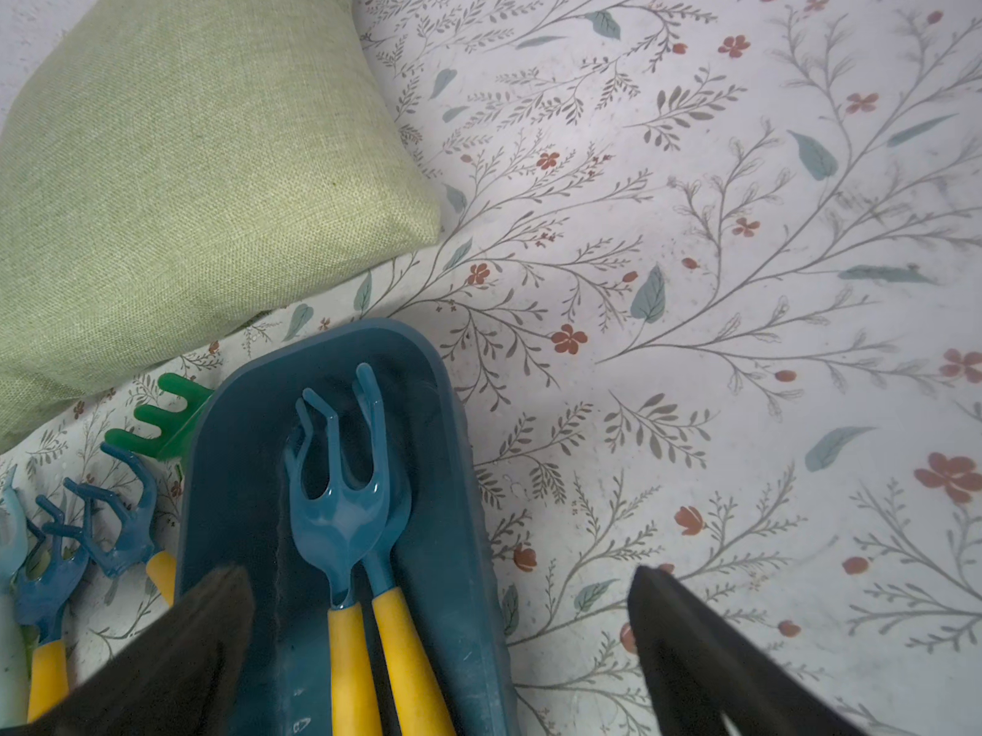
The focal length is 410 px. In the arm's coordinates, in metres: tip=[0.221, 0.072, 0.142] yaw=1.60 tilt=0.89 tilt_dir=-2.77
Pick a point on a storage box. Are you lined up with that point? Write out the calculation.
Storage box: pixel (231, 486)
Where the gripper would land if it went straight down: (544, 558)
Gap right in the image ≈ -0.178 m
Gap up in the image ≈ 0.035 m
Image right, in the arm's axes = (cos(yaw), sin(yaw)) = (cos(1.60), sin(1.60)) = (-0.029, 1.000)
Image up, in the arm's axes = (-sin(yaw), cos(yaw)) = (-1.000, -0.029)
Move = gap right · image right + gap up · image up = -0.178 · (-0.029, 1.000) + 0.035 · (-1.000, -0.029) = (-0.030, -0.179) m
Target = tip + move = (0.221, 0.072) + (-0.030, -0.179) = (0.191, -0.107) m
Length of the move = √((-0.030)² + (-0.179)²) = 0.181 m
Lined up (within 0.02 m)? 0.181 ≥ 0.02, so no
